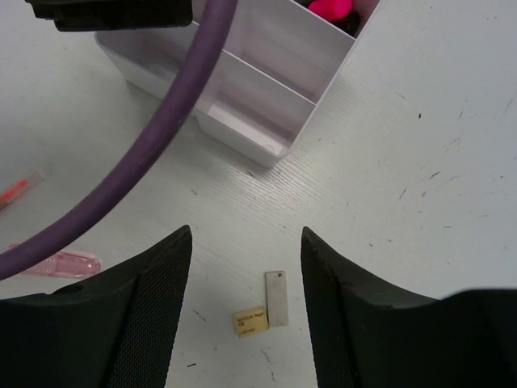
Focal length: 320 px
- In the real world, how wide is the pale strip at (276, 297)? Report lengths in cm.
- 2 cm
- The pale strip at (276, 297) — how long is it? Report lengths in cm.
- 6 cm
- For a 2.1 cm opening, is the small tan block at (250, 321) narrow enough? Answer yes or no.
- No
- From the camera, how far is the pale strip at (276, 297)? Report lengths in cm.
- 32 cm
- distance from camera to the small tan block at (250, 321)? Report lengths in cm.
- 31 cm
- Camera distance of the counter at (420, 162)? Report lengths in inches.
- 14 in
